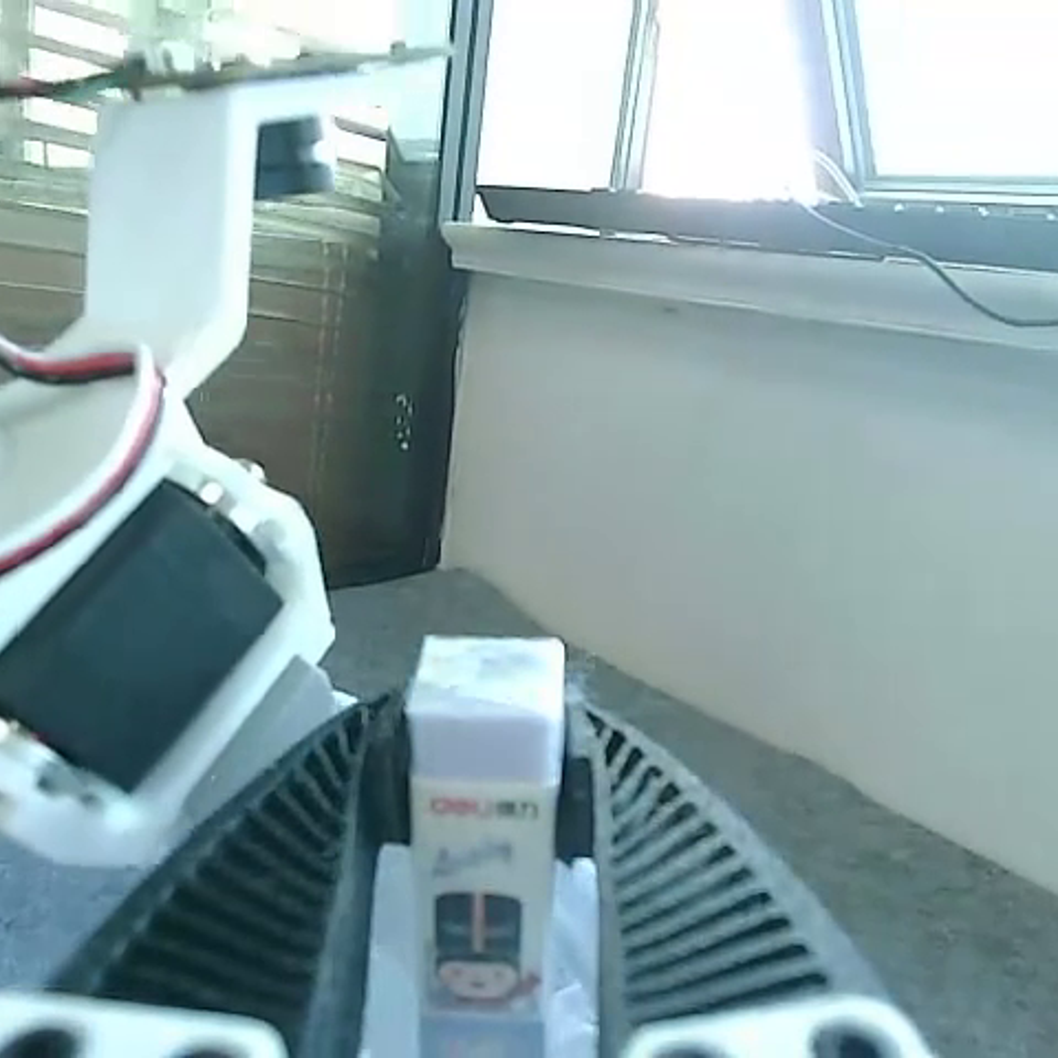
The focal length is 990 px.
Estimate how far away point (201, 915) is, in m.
0.088
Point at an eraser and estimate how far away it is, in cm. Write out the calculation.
Location: (479, 858)
Edges: (411, 846), (554, 846)
Span in the image = 554 - 411 = 143 px
Real span: about 1.7 cm
Distance from the camera = focal length * real span / span in the image = 990 * 1.7 / 143 = 11.8 cm
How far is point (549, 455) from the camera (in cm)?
68.3
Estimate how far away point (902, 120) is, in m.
0.645
